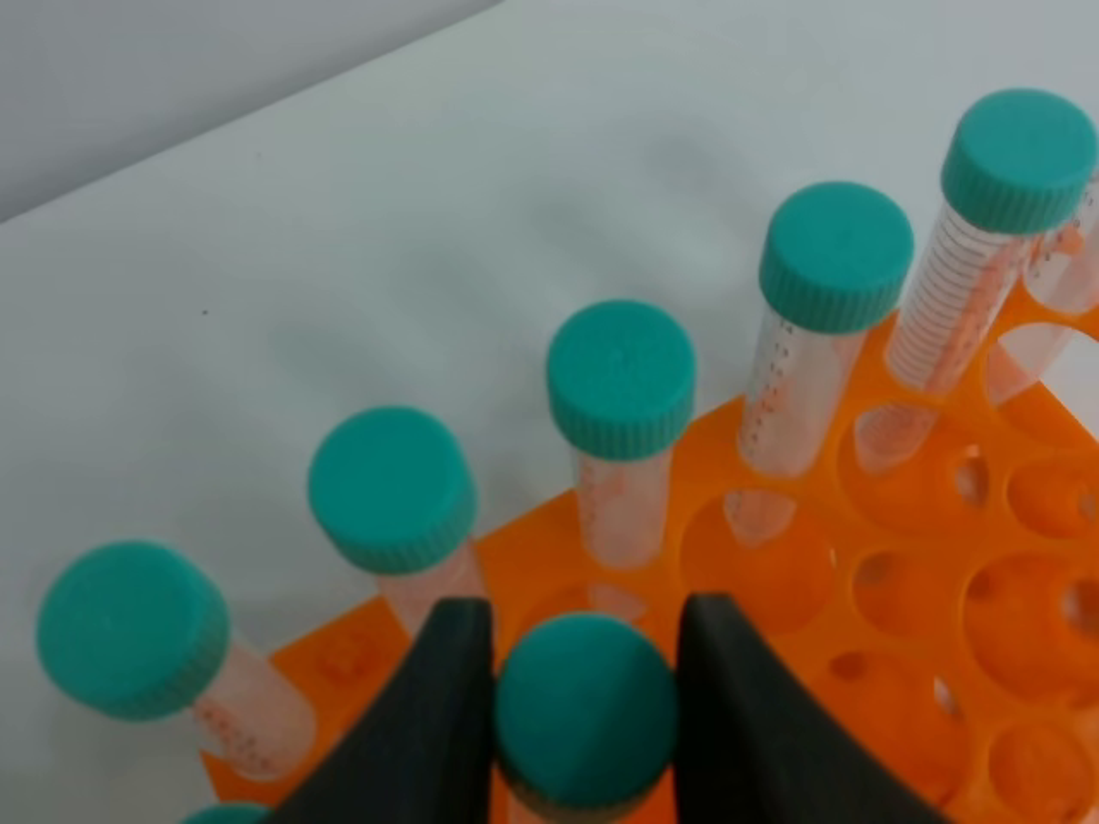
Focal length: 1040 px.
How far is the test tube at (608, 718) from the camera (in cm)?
10.7
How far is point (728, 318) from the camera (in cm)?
29.6
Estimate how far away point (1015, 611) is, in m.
0.216
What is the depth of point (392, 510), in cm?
13.9
